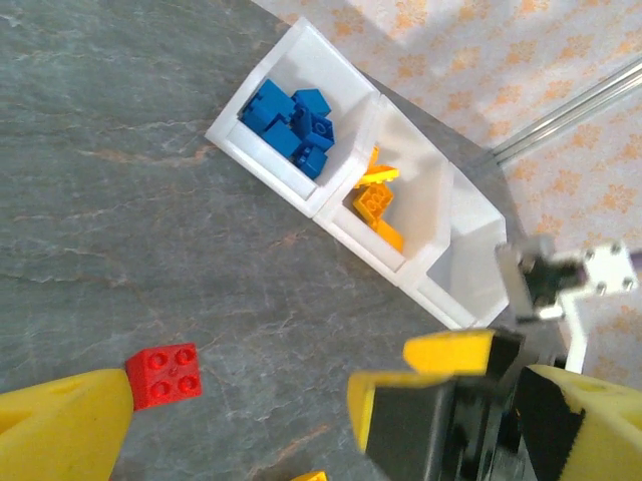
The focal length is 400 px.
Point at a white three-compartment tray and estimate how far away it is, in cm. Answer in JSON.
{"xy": [331, 215], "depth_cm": 37.1}
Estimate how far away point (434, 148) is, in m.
0.479
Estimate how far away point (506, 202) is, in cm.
78.7
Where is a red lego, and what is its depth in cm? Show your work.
Pixel: (163, 376)
Endpoints: (158, 347), (170, 402)
Apparent span = sqrt((170 - 158)^2 + (402 - 347)^2) = 56 px
Actual span: about 3.2 cm
Depth = focal length * actual span / apparent span = 400 * 3.2 / 56 = 22.9 cm
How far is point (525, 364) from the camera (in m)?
0.193
